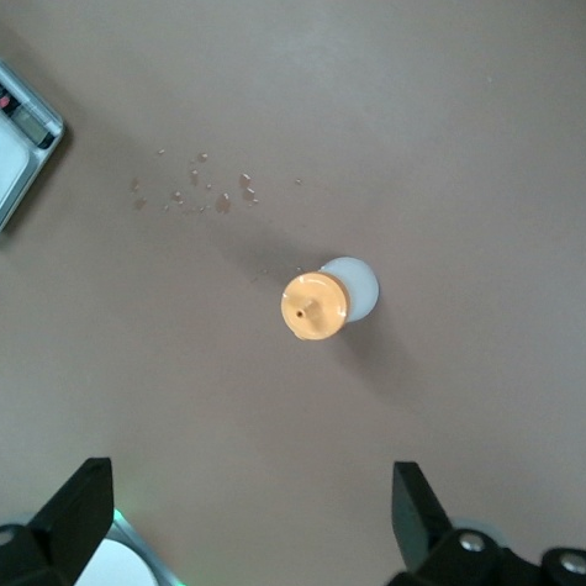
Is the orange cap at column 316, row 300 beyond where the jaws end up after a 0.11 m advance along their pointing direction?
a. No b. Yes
b

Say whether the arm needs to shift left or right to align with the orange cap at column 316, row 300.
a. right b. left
a

